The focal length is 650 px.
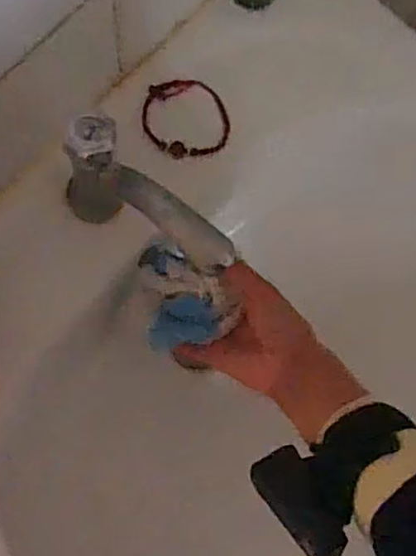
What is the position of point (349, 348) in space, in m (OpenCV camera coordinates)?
(0.111, 0.056, 0.520)

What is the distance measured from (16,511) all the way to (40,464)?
0.128 ft

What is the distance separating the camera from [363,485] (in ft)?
1.22

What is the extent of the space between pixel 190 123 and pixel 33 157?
125 mm

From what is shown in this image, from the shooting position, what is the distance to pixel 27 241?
1.651ft

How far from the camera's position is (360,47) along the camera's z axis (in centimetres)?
53.7

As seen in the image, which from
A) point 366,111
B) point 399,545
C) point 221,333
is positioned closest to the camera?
point 399,545

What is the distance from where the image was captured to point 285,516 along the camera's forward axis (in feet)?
1.30

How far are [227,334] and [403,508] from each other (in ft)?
0.60

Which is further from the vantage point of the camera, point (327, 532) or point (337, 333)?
point (337, 333)

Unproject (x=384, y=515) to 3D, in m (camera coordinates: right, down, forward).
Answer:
(0.098, 0.133, 0.361)

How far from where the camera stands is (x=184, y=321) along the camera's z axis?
49.9cm

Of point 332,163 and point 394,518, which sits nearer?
point 394,518

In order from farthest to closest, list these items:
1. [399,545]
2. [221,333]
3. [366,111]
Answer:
[366,111]
[221,333]
[399,545]

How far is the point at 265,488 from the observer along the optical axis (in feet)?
1.33

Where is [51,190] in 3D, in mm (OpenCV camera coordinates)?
(-122, -67, 503)

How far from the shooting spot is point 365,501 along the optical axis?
370 mm

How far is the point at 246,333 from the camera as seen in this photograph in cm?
47.7

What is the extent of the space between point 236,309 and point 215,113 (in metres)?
0.16

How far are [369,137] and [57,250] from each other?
0.26 meters

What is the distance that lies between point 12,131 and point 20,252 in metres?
0.09

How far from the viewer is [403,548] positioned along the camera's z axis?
0.35m
